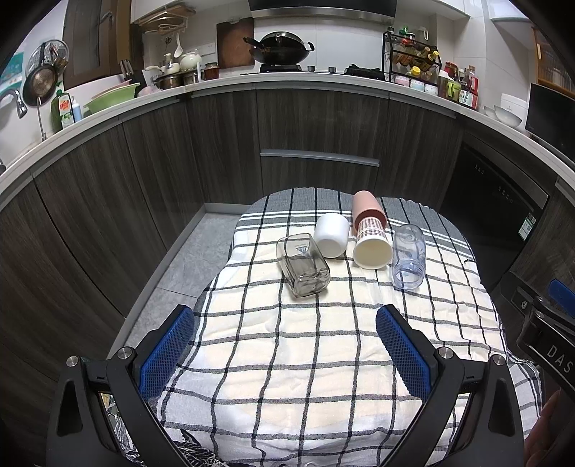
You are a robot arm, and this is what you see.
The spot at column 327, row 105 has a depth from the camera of 82.2cm.
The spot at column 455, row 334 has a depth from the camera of 27.3cm.
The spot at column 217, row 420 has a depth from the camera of 20.5cm.
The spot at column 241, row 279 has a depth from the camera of 38.4cm.
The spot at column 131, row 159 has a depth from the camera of 64.7cm.
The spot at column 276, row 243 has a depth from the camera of 45.1cm.
